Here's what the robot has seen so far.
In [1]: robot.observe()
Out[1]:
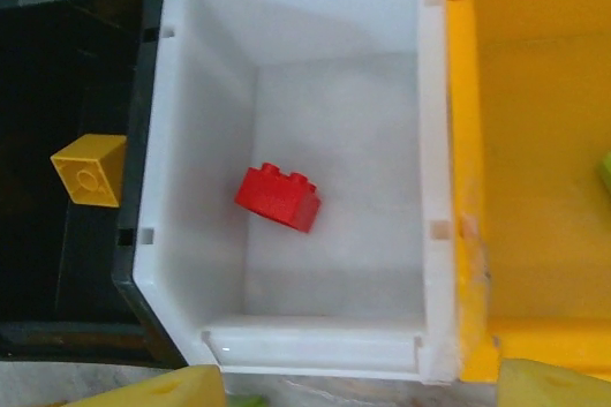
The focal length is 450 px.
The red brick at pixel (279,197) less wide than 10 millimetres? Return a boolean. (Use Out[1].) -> false
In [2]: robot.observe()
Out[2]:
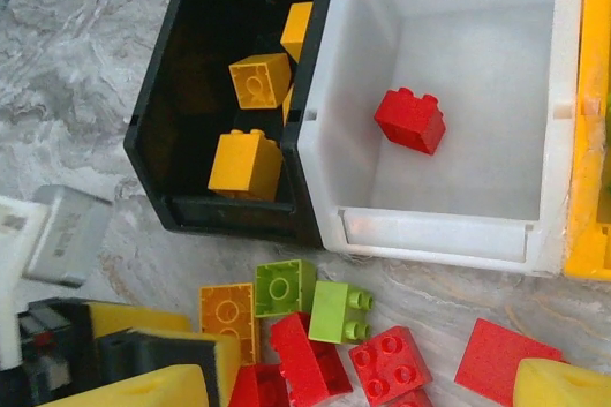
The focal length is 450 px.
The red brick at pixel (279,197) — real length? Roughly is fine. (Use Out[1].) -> Roughly 41 millimetres.
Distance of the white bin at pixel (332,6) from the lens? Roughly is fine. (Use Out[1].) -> It's 212 millimetres away.
